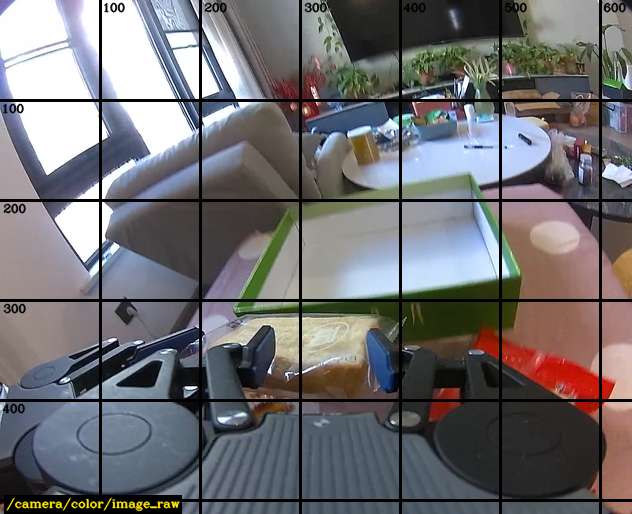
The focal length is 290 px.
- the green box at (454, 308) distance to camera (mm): 232
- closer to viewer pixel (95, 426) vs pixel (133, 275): pixel (95, 426)
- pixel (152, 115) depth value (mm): 1406
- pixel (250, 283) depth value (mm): 334
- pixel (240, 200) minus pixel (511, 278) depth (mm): 407
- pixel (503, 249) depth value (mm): 243
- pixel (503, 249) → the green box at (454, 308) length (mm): 81
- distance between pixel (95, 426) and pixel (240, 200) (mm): 602
